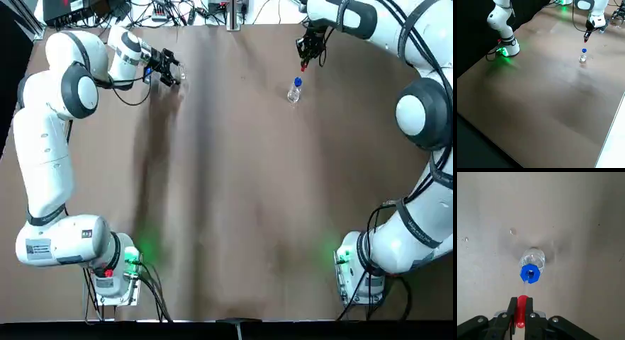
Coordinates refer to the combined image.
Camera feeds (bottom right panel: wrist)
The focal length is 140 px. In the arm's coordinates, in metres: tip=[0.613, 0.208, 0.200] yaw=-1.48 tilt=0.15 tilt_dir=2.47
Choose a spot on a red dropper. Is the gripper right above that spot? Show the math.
Red dropper: at (521, 306)
Spot straight below the gripper: (530, 275)
Gap right in the picture: about 0.001 m
Gap up in the picture: about 0.004 m
Picture right, in the arm's axes = (cos(yaw), sin(yaw)) = (cos(-1.48), sin(-1.48)) = (0.091, -0.996)
Picture up, in the arm's axes = (-sin(yaw), cos(yaw)) = (0.996, 0.091)
Move = gap right * picture right + gap up * picture up = 0.001 * (0.091, -0.996) + 0.004 * (0.996, 0.091) = (0.004, -0.001) m
Target = tip + move = (0.613, 0.208) + (0.004, -0.001) = (0.617, 0.207) m
Length of the move = sqrt(0.004^2 + (-0.001)^2) = 0.004 m
Lined up (within 0.02 m)? 0.004 < 0.02, so yes
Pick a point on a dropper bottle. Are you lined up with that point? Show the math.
Dropper bottle: at (532, 263)
Spot straight below the gripper: (530, 275)
Gap right in the picture: about 0.003 m
Gap up in the picture: about 0.019 m
Picture right, in the arm's axes = (cos(yaw), sin(yaw)) = (cos(-1.48), sin(-1.48)) = (0.091, -0.996)
Picture up, in the arm's axes = (-sin(yaw), cos(yaw)) = (0.996, 0.091)
Move = gap right * picture right + gap up * picture up = 0.003 * (0.091, -0.996) + 0.019 * (0.996, 0.091) = (0.019, -0.001) m
Target = tip + move = (0.613, 0.208) + (0.019, -0.001) = (0.632, 0.207) m
Length of the move = sqrt(0.019^2 + (-0.001)^2) = 0.019 m
Lined up (within 0.02 m)? 0.019 < 0.02, so yes
